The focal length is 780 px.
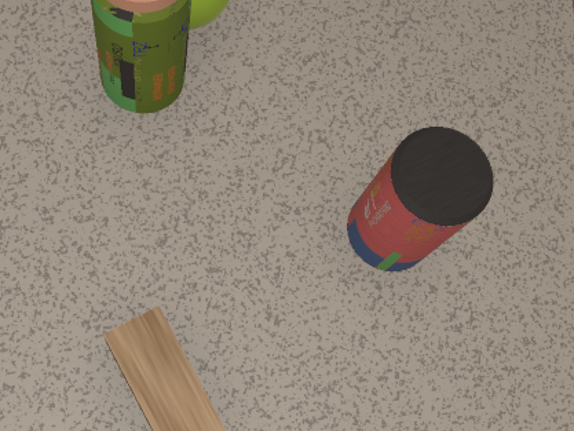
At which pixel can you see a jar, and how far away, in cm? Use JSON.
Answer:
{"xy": [141, 13], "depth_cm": 47.7}

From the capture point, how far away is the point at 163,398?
50.3 cm

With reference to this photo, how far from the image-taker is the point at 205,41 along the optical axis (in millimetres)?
632

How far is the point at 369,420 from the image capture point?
55.8 centimetres

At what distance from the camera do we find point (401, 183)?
48.5cm

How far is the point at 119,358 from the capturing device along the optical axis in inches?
19.93

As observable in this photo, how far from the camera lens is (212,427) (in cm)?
50.3

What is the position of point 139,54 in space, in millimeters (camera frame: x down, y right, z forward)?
(-105, -97, 514)

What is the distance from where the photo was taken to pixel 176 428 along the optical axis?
1.635 ft

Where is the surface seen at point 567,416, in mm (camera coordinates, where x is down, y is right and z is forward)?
(148, 206, 583)

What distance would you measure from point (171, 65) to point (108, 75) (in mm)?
51

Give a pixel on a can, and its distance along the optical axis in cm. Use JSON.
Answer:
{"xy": [420, 198], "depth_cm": 48.4}

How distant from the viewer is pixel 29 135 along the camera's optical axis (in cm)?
58.2
